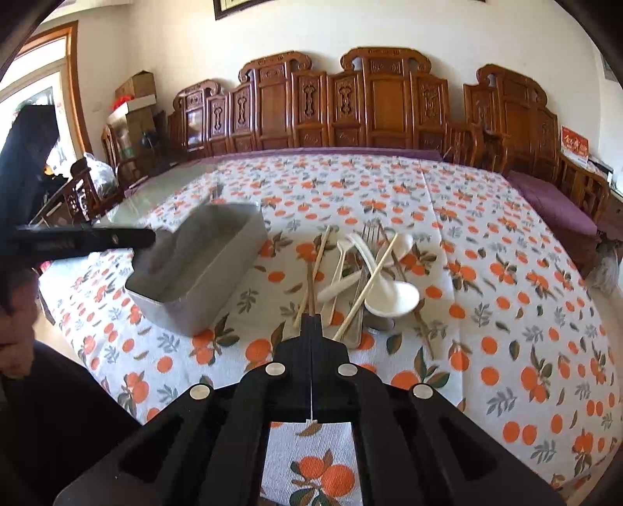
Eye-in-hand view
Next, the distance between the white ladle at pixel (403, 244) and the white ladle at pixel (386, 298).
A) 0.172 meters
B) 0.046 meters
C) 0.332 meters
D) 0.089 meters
D) 0.089 meters
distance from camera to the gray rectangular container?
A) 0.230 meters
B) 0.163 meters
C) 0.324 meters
C) 0.324 meters
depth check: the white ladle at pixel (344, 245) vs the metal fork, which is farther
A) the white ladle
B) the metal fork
B) the metal fork
